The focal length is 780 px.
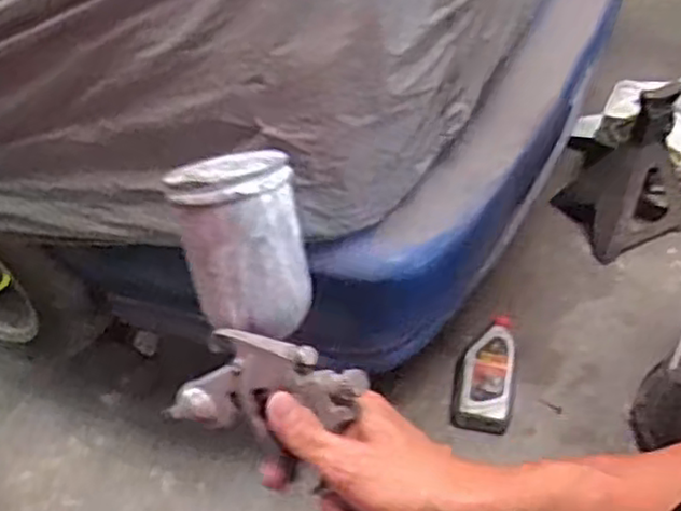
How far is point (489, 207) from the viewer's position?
1.13 m

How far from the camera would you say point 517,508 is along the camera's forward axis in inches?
16.68

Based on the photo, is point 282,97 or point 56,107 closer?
point 282,97

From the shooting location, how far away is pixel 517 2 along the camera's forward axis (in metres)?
1.01

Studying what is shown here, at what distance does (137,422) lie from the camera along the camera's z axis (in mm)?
1534

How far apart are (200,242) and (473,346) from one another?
113.7 centimetres

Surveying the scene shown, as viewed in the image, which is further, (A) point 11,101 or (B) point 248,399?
(A) point 11,101

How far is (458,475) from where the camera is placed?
427mm

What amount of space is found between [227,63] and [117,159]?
0.789ft

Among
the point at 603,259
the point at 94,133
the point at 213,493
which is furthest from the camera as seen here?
the point at 603,259

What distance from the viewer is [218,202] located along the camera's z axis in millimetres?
470

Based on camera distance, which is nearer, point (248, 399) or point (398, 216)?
point (248, 399)

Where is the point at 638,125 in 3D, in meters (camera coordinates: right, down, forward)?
(0.604, -0.263, 1.593)

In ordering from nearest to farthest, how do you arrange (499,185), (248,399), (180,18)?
(248,399) → (180,18) → (499,185)

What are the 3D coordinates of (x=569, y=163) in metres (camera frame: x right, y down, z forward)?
(0.542, -0.218, 1.858)

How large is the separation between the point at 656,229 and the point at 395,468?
1.55 metres

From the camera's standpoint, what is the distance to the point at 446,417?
1520mm

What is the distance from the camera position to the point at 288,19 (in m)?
0.83

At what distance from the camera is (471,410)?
1488 millimetres

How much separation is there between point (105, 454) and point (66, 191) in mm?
635

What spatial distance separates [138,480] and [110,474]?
0.06 m

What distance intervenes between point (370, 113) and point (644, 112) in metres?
0.94

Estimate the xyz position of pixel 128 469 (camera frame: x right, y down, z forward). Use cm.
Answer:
(-40.4, 40.8, 148.6)
